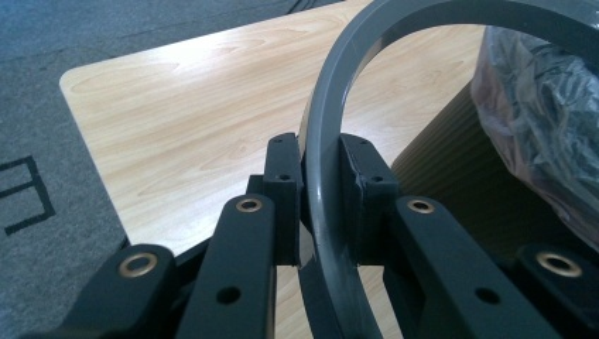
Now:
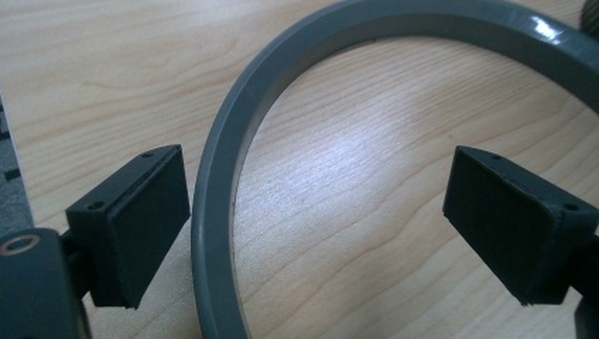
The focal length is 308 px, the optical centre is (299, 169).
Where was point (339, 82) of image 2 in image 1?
hidden
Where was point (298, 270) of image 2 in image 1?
hidden
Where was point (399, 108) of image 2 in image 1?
hidden
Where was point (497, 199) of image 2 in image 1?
on the gripper
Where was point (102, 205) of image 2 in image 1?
on the gripper
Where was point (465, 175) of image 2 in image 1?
on the gripper
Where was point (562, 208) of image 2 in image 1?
on the gripper
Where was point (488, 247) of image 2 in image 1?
on the gripper
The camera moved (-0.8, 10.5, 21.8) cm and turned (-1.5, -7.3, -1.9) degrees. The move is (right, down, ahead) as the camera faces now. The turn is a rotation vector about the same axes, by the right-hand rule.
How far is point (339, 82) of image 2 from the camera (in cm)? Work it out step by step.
Same point in image 1: hidden, so can't triangulate
Depth ≈ 16.3 cm
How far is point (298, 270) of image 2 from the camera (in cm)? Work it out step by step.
Same point in image 1: hidden, so can't triangulate
Depth ≈ 12.3 cm
